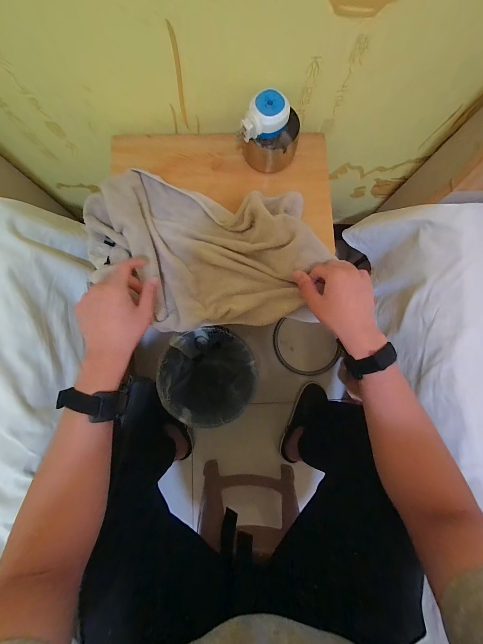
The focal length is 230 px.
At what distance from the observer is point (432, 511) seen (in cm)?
26.2

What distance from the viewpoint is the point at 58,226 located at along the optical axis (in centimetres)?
48.8

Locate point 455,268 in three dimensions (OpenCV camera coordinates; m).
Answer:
(0.386, -0.096, 0.423)

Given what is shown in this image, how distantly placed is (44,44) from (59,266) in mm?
323

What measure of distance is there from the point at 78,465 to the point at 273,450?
2.185 feet

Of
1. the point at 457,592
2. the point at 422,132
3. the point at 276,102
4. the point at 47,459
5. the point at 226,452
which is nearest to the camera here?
the point at 457,592

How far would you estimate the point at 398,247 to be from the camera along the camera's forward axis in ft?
1.685

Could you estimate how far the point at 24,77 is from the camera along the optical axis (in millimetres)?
361

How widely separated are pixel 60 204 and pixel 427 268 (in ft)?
2.914

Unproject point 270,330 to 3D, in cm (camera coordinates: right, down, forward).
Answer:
(10.6, 3.0, 84.5)

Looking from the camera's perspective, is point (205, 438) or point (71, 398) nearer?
point (71, 398)

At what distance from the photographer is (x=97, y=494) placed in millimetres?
286

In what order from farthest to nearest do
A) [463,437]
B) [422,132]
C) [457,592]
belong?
[422,132], [463,437], [457,592]

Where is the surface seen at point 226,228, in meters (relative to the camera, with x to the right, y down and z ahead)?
(-0.025, -0.162, 0.403)

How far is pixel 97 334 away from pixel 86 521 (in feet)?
0.710

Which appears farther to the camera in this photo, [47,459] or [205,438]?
[205,438]

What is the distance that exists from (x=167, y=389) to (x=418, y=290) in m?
0.603

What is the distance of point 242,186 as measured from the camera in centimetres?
44.4

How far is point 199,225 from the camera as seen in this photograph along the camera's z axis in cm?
40.9

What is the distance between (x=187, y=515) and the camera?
0.714 m

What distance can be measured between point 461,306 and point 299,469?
0.642 metres

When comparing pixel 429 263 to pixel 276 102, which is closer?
pixel 276 102

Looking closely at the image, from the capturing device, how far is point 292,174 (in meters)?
0.450
